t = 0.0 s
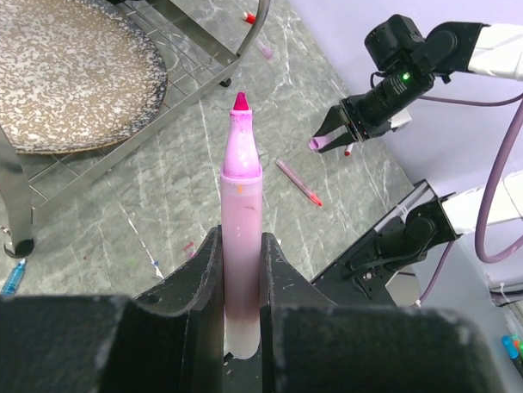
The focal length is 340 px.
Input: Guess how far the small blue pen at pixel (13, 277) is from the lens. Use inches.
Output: 11.9 in
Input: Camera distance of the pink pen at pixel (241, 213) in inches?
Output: 4.4 in
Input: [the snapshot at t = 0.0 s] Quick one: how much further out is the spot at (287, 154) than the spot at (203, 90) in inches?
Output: 4.5 in
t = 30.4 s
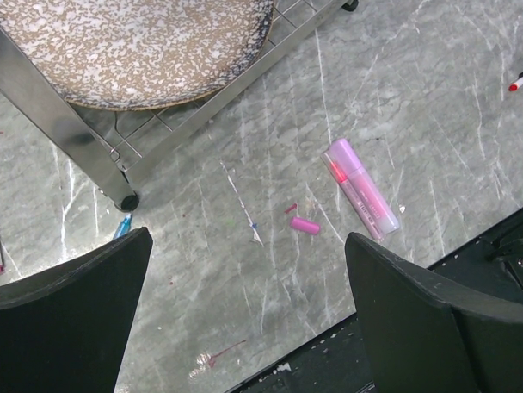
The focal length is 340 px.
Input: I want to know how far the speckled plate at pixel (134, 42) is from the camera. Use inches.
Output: 12.8 in
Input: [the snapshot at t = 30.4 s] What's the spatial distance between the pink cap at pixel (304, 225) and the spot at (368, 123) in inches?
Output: 6.3 in
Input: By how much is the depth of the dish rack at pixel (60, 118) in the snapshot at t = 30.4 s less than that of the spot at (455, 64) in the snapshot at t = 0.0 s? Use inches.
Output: 10.3 in
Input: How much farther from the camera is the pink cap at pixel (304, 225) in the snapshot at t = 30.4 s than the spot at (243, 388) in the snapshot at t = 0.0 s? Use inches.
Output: 11.3 in
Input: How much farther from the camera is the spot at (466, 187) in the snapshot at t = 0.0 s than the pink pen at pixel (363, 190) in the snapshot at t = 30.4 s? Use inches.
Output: 14.4 in
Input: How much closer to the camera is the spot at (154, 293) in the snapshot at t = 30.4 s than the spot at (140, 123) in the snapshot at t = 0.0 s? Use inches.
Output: 2.0 in
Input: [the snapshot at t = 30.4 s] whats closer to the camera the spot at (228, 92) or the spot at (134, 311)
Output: the spot at (134, 311)
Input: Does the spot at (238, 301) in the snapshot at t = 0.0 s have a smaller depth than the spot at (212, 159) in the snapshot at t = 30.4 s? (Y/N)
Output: Y
